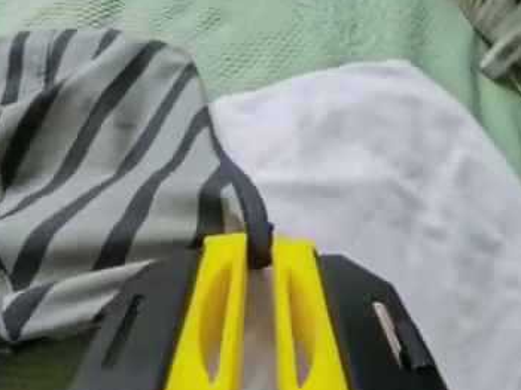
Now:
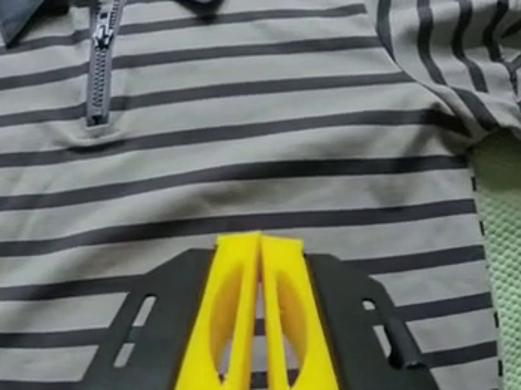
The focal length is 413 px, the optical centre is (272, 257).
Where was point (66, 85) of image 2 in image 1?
out of view
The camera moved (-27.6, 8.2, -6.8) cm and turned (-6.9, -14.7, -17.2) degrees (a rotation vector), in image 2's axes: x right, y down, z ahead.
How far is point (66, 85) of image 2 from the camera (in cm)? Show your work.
Same point in image 1: out of view, so can't triangulate
Estimated depth ~ 27.8 cm
